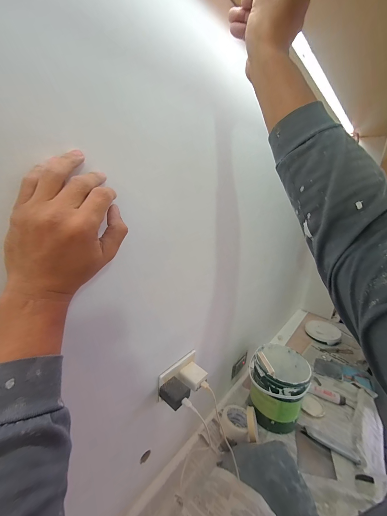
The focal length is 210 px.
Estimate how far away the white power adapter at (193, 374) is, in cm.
51.2
